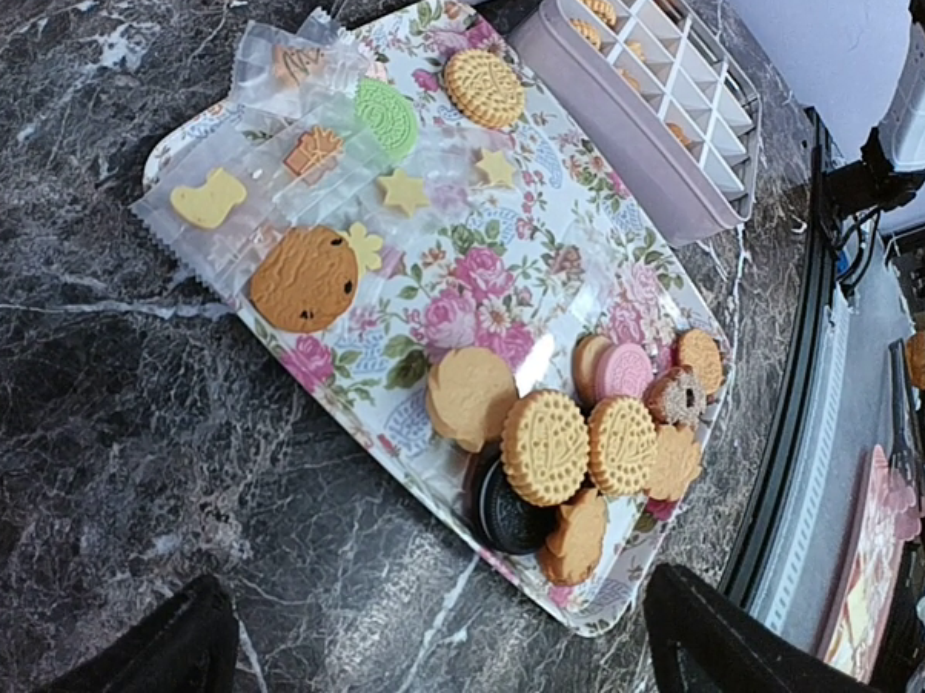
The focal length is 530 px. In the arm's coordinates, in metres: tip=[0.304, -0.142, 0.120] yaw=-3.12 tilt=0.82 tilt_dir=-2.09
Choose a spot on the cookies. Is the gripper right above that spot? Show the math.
Cookies: pixel (569, 449)
Spot straight below the gripper: (305, 537)
Offset right in the picture ≈ 0.104 m
Offset up in the picture ≈ 0.032 m
Picture right, in the arm's axes = (cos(yaw), sin(yaw)) = (cos(-3.12), sin(-3.12)) = (-1.000, -0.022)
Picture up, in the arm's axes = (-sin(yaw), cos(yaw)) = (0.022, -1.000)
Move = offset right × picture right + offset up × picture up = 0.104 × (-1.000, -0.022) + 0.032 × (0.022, -1.000) = (-0.103, -0.034) m
Goal = tip + move = (0.304, -0.142) + (-0.103, -0.034) = (0.201, -0.176) m
Length of the move = √((-0.103)² + (-0.034)²) = 0.108 m
Lined up (within 0.02 m)? 0.108 ≥ 0.02, so no
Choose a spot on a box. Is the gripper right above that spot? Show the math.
Box: pixel (629, 125)
Spot straight below the gripper: (305, 537)
Offset right in the picture ≈ 0.160 m
Offset up in the picture ≈ 0.206 m
Picture right, in the arm's axes = (cos(yaw), sin(yaw)) = (cos(-3.12), sin(-3.12)) = (-1.000, -0.022)
Picture up, in the arm's axes = (-sin(yaw), cos(yaw)) = (0.022, -1.000)
Move = offset right × picture right + offset up × picture up = 0.160 × (-1.000, -0.022) + 0.206 × (0.022, -1.000) = (-0.155, -0.210) m
Goal = tip + move = (0.304, -0.142) + (-0.155, -0.210) = (0.149, -0.352) m
Length of the move = √((-0.155)² + (-0.210)²) = 0.261 m
Lined up (within 0.02 m)? 0.261 ≥ 0.02, so no
